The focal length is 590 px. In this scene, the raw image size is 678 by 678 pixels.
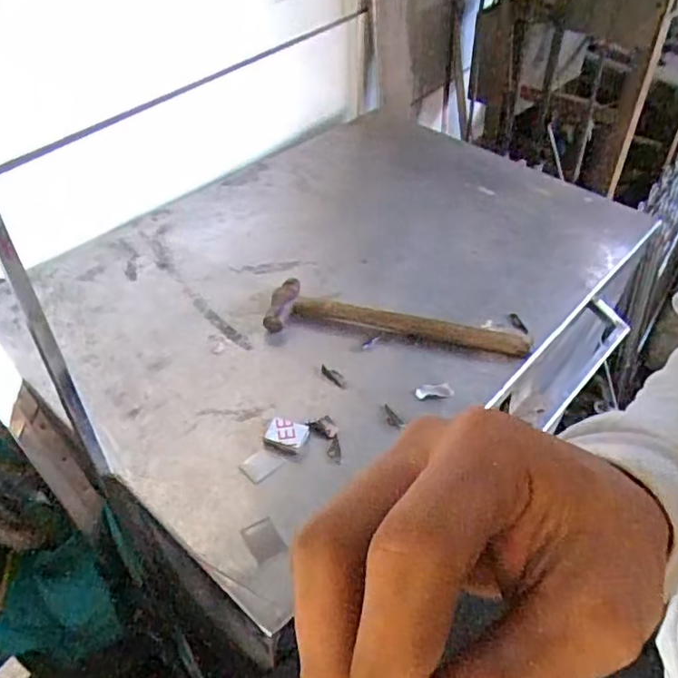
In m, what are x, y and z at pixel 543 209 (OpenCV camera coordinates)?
(0.299, -0.191, 0.882)

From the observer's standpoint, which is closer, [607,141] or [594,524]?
[594,524]

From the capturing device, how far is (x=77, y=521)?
2.069 ft

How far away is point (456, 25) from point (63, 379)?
1322 millimetres

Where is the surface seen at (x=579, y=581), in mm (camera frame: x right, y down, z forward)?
(61, 61, 152)

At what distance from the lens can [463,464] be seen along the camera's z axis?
15.1 cm

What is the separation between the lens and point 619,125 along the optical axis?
1.157 m

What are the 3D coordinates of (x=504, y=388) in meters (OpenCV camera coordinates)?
(0.170, 0.050, 0.618)

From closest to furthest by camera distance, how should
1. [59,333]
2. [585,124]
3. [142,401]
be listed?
[142,401] → [59,333] → [585,124]

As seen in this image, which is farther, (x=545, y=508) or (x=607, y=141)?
(x=607, y=141)

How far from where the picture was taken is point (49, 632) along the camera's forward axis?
0.622 metres

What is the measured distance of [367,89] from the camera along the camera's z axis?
1317mm

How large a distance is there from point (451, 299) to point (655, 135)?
1.036 metres

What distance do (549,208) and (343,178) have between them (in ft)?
1.010

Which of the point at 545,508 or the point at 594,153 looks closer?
the point at 545,508

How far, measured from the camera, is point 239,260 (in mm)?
735

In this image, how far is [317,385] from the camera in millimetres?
609

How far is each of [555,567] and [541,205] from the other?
2.676 ft

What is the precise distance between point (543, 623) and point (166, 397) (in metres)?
0.486

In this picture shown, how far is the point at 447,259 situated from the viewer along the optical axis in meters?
0.780

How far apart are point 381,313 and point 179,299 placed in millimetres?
236

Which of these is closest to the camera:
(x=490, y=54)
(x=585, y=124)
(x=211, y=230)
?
(x=211, y=230)

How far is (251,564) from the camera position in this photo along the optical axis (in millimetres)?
466
